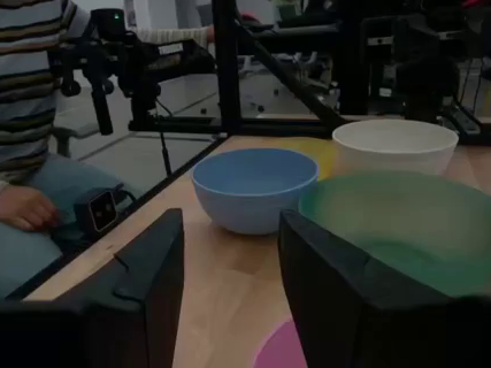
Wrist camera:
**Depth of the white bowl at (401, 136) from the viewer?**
21.5 in.

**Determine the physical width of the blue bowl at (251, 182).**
4.5 in.

